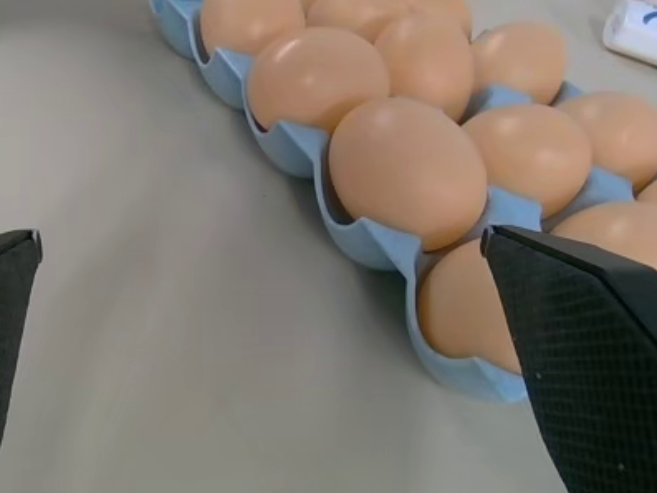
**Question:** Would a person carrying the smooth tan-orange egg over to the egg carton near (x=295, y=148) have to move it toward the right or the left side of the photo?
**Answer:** Left

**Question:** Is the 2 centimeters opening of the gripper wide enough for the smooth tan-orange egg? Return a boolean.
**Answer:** False

